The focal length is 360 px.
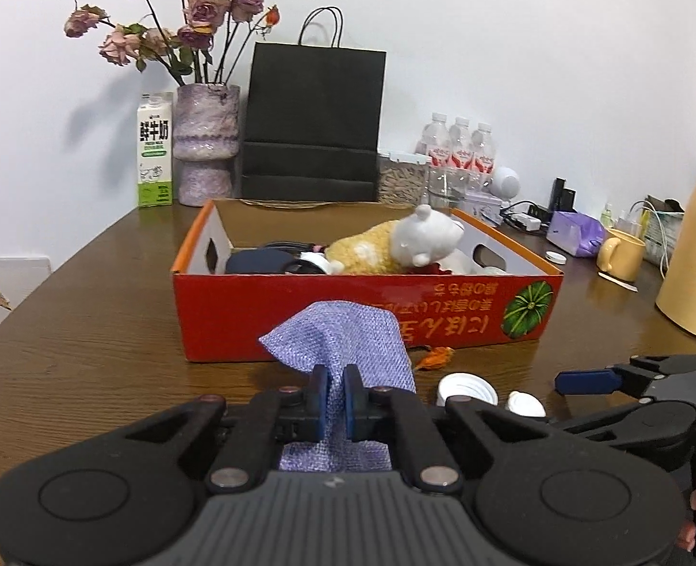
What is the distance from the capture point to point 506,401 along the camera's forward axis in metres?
0.230

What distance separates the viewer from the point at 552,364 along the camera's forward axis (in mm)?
286

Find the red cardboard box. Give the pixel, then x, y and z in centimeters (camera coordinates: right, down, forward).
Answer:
(338, 288), at (-0.6, 0.3, 23.8)

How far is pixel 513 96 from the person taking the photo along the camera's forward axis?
755 mm

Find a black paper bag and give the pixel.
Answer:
[312, 122]

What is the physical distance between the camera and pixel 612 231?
0.577 metres

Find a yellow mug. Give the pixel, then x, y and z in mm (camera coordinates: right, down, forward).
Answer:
[621, 254], at (519, -54, 531)

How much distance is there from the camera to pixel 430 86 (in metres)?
0.724

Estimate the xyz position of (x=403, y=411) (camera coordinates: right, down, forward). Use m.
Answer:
(0.015, 0.033, 0.089)

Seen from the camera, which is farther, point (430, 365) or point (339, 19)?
point (339, 19)

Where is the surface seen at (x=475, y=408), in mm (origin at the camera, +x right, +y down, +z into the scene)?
(35, 34, 88)

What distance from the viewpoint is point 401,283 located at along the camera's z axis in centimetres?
24.8

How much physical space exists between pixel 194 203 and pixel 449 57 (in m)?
0.658

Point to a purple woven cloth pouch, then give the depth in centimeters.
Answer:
(343, 332), 19.1 centimeters

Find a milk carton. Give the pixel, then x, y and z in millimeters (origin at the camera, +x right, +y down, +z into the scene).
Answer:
(154,150), at (-379, -262, 596)

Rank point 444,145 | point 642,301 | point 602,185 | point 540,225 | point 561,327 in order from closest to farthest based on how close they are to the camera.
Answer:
point 561,327 → point 642,301 → point 444,145 → point 540,225 → point 602,185

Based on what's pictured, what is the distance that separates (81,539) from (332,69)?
710 mm

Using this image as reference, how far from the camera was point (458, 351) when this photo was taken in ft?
0.965

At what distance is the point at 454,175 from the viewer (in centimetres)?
73.5

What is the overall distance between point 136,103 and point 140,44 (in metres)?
0.210

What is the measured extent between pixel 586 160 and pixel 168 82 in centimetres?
113.7

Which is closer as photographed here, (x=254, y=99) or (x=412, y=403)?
(x=412, y=403)
